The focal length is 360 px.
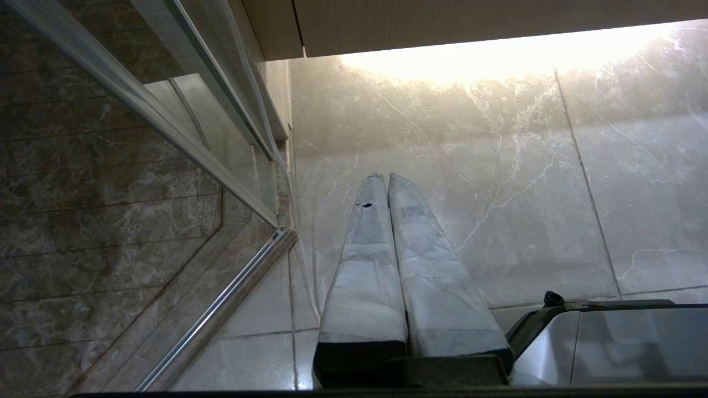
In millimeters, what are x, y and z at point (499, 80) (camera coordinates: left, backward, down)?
(-307, -757, -265)

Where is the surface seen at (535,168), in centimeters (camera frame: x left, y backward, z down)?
(-35.7, -70.6, -7.3)

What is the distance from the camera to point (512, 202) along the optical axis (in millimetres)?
689

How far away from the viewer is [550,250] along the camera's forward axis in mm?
664

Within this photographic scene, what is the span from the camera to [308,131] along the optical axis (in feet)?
2.40

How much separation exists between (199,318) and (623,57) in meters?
0.99

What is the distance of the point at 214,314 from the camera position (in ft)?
1.97

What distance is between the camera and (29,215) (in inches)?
26.52

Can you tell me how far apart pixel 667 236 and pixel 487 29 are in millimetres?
524

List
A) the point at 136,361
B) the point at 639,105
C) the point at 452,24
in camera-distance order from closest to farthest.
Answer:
the point at 452,24 < the point at 136,361 < the point at 639,105

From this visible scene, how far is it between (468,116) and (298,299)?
1.614 feet

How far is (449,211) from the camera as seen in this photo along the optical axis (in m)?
0.69

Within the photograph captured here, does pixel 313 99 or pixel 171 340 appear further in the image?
pixel 313 99

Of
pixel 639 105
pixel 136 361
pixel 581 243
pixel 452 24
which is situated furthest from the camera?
pixel 639 105

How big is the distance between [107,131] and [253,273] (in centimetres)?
42.6

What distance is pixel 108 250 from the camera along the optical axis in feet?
2.14

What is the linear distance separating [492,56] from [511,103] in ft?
0.39

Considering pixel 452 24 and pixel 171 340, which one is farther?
pixel 171 340

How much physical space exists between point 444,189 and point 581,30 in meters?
0.32

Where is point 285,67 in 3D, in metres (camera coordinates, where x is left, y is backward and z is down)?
(0.135, -0.704, -0.271)

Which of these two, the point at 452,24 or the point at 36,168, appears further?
the point at 36,168

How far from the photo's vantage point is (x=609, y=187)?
69.3 centimetres

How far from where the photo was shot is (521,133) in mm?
725
